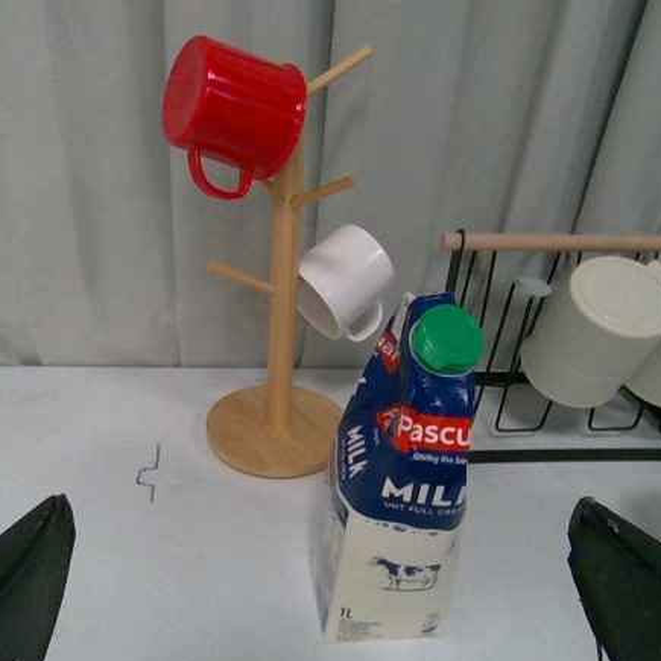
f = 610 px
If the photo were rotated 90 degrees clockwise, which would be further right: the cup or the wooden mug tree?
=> the cup
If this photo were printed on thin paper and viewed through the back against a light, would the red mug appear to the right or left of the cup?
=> right
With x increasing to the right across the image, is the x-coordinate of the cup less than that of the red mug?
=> no
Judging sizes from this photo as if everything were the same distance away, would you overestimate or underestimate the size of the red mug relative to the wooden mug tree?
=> overestimate
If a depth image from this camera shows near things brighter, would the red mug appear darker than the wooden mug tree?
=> no
